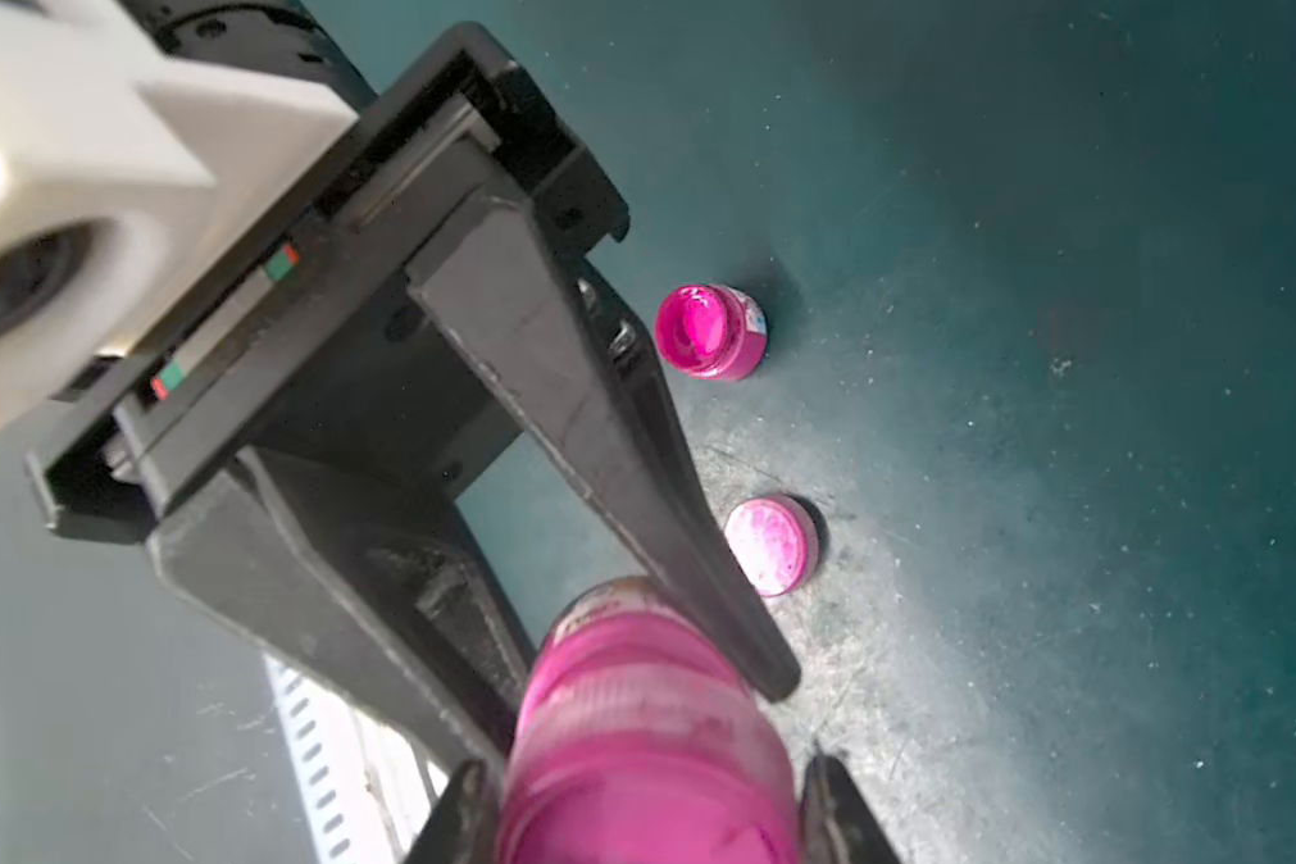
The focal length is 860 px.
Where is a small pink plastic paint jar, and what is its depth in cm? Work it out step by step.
Pixel: (645, 842)
Edge pixels: (507, 774), (795, 807)
Apparent size = √((795 − 507)² + (807 − 774)²) = 290 px
Real size ≈ 2.9 cm
Depth = focal length × real size / apparent size = 860 × 2.9 / 290 = 8.6 cm
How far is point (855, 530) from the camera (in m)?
0.304
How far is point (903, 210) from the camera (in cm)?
30.9
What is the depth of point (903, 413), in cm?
30.0
